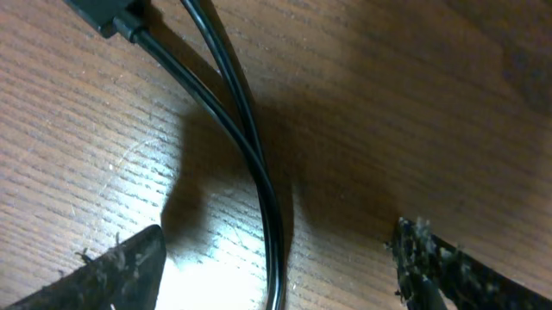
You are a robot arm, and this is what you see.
- Need the left-right offset of the black plug near 114,16 wrt the fingertips.
- Left 4.4cm
- Up or down relative to the camera picture to get the arm pointing at the black plug near 114,16?
- Up
